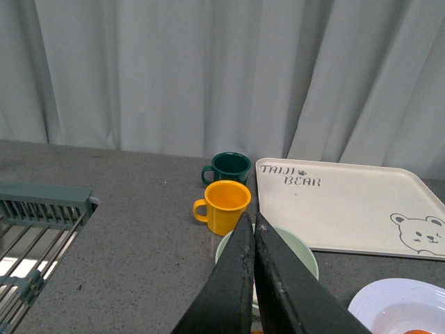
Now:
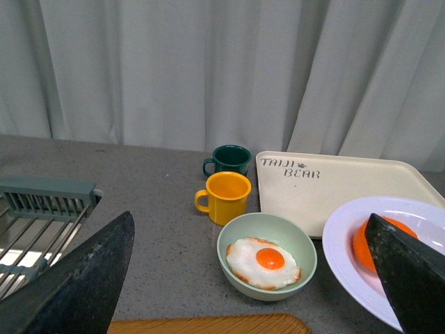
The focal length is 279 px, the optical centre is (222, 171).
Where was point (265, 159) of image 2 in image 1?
[265, 166]
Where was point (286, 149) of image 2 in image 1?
[286, 156]
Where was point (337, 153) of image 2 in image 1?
[338, 160]
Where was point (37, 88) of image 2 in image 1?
[33, 92]
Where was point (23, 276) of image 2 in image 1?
[15, 287]
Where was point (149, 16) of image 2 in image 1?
[147, 21]
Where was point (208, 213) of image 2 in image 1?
[206, 223]
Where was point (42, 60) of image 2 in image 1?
[39, 65]
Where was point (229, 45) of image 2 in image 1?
[228, 51]
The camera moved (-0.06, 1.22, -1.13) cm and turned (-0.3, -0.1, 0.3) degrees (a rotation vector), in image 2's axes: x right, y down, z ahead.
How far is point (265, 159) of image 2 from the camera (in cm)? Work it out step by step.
Same point in image 1: (265, 166)
Lens distortion: small
With the camera's turn undone = (265, 166) rotated by (0.3, 0.1, -0.3) degrees = (265, 164)
Parallax in y = 164 - 159 = 5 px, too small to triangulate
Depth by eye ≈ 67.8 cm
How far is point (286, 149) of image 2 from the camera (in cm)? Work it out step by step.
Same point in image 1: (286, 156)
Lens distortion: small
With the camera's turn undone = (286, 156) rotated by (0.3, 0.1, -0.3) degrees = (286, 154)
Parallax in y = 154 - 149 = 5 px, too small to triangulate
Depth by eye ≈ 69.4 cm
